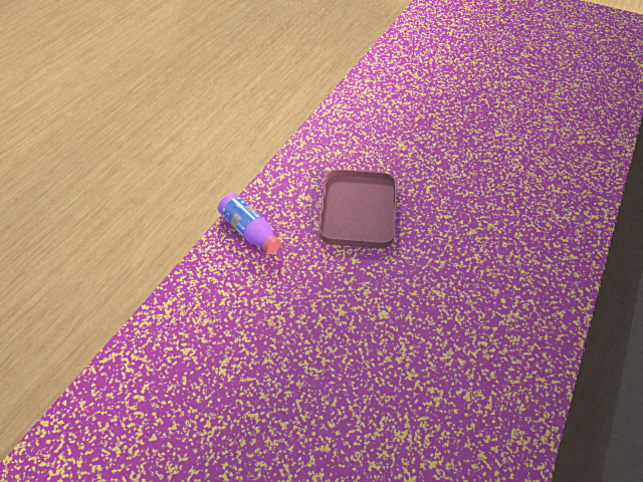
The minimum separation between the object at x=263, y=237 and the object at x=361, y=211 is 74 mm.
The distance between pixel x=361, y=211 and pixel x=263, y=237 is 199 mm.
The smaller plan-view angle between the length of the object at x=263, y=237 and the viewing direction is 42 degrees.
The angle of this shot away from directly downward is 36 degrees.
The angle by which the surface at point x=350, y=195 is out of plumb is 90 degrees.
